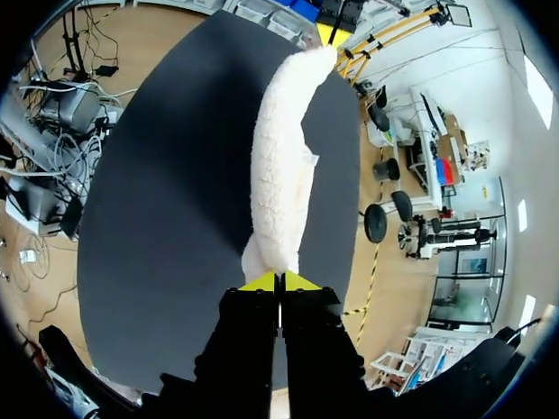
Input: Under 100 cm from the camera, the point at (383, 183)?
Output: nope
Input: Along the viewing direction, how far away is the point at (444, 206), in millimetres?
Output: 3241 mm
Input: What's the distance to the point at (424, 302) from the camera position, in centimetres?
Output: 275.7 cm
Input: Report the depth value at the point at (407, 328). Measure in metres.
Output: 2.338 m
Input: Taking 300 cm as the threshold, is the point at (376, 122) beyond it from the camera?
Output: nope
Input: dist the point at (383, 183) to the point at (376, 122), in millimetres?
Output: 920 mm
